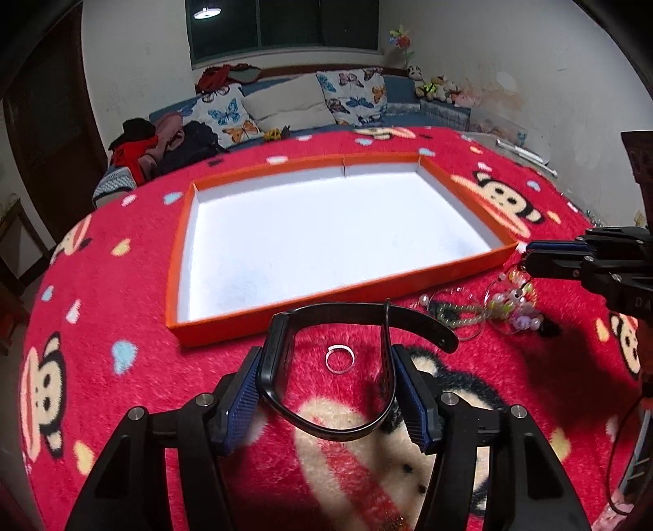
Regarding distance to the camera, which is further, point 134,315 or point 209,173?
point 209,173

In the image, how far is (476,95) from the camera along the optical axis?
1.37 m

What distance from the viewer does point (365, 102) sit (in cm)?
153.2

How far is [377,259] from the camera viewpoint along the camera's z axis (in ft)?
0.69

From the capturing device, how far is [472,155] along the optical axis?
1.295 feet

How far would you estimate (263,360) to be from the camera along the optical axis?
0.341 feet

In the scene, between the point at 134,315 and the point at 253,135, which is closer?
the point at 134,315

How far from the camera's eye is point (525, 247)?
0.765ft

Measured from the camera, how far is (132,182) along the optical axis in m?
0.83

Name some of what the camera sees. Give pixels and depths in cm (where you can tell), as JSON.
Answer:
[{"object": "red blanket", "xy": [101, 286]}, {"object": "orange tray", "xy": [175, 262], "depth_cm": 16.9}, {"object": "small silver ring", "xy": [339, 358]}]

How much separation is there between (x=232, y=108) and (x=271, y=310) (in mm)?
1684

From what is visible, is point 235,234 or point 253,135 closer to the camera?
point 235,234

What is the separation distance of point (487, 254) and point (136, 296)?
0.31 meters

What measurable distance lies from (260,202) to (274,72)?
6.743 feet

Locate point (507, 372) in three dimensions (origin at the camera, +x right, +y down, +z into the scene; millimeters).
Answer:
(133, 65, 141)

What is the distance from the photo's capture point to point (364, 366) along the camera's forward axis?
5.98 inches

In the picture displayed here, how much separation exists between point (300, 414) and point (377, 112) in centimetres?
210.0

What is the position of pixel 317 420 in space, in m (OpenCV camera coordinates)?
(-0.006, 0.079, 0.130)
